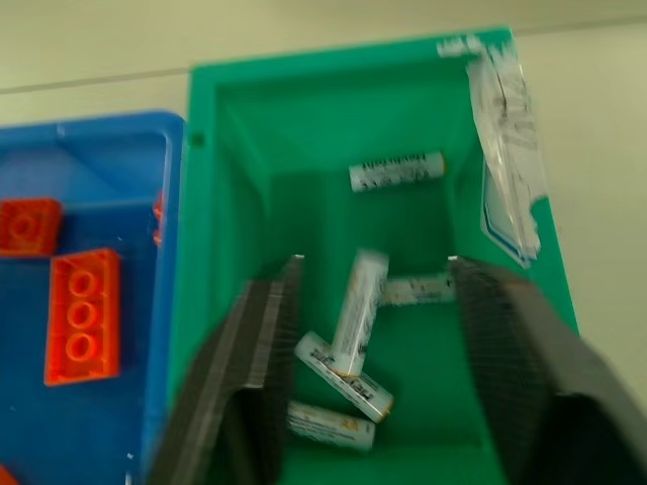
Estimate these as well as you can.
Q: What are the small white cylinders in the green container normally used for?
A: Powering small electronic devices
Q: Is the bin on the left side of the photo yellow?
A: No, the bin on the left is blue.
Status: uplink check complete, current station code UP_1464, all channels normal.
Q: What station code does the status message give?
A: The station code is UP_1464.
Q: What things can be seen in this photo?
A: Batteries, toy bricks, two bins and gripper fingers
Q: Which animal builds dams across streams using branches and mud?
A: The beaver
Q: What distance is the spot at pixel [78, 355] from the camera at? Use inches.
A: Its depth is about 8 inches.
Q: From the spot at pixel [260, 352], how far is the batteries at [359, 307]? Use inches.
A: About 5 inches, straight-line.
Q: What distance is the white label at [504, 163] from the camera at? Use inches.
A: Around 5 inches.
